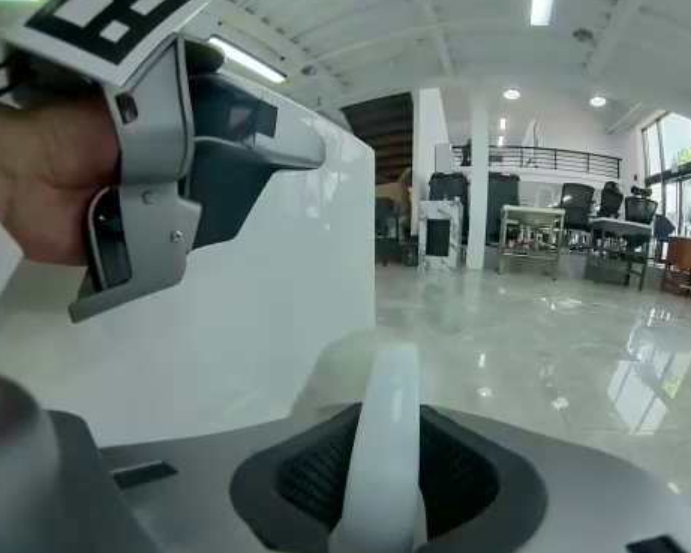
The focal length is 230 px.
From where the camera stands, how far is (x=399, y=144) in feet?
13.809

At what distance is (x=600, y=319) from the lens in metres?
0.810

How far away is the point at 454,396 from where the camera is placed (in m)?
0.495

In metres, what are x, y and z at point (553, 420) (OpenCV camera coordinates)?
(0.484, 0.343, 0.336)

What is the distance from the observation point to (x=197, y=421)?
0.213 metres

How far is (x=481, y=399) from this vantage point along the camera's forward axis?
46.5cm

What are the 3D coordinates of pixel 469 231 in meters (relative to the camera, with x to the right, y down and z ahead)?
(1.573, -0.609, 2.621)

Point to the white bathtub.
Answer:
(209, 307)

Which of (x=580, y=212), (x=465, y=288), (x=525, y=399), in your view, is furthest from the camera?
(x=580, y=212)

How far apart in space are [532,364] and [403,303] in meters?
0.816

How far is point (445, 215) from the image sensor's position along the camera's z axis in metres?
2.400

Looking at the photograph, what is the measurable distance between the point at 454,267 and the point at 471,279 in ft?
1.468

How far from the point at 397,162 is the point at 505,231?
305.7 centimetres

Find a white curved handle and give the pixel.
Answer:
(387,429)

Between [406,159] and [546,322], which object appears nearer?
[546,322]

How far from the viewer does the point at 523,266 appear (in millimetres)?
2444

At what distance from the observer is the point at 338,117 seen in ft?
13.369

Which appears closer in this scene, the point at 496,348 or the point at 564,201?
the point at 496,348

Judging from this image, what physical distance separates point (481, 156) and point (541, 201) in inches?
38.26
